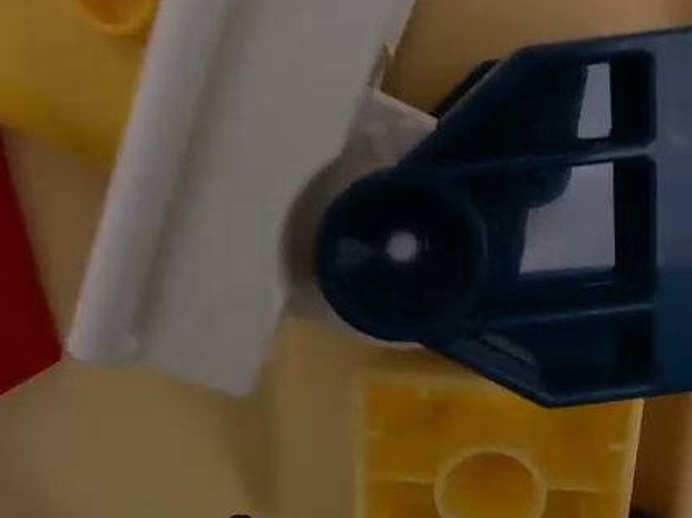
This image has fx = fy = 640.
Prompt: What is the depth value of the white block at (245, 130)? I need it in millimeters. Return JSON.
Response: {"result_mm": 53}

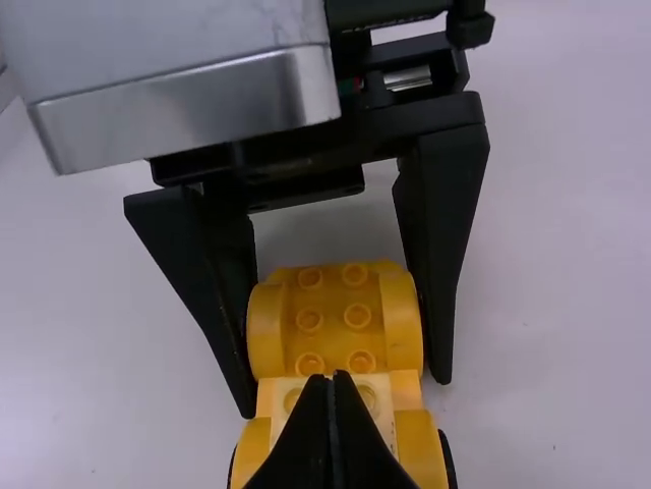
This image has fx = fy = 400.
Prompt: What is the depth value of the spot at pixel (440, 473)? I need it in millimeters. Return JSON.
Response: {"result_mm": 98}

